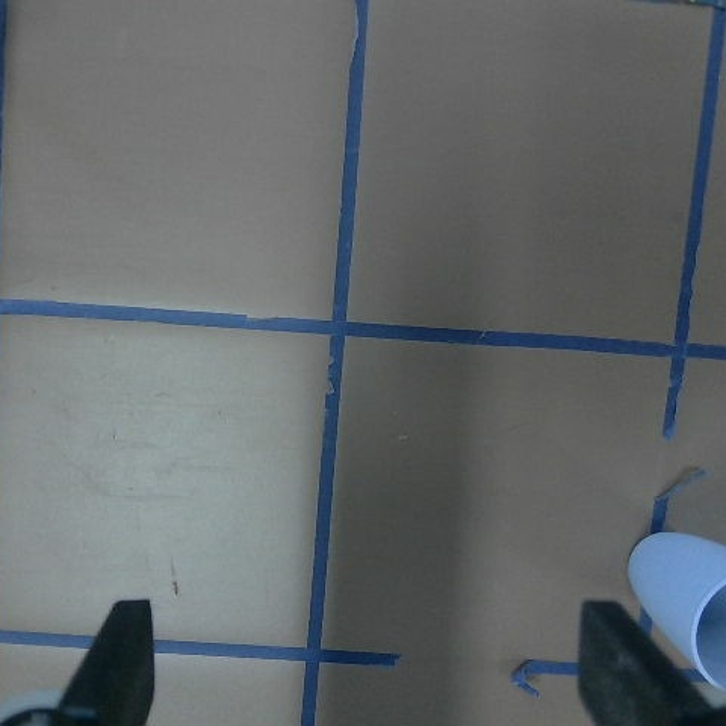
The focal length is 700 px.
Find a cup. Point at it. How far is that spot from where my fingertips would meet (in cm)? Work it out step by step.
Where the fingertips would meet: pixel (360, 616), depth ≈ 16.0 cm
Cup: pixel (693, 581), depth ≈ 42.9 cm
Forward = object depth - fingertip depth = 42.9 - 16.0 = 26.9 cm
Right of the fingertips ≈ 22.4 cm
Down from the fingertips ≈ 7.7 cm
Distance = √(forward² + right² + down²) = √(26.9² + 22.4² + 7.7²) = 35.8 cm
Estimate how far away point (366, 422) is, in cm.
49.5
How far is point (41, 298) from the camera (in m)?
0.483
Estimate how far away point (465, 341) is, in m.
0.490
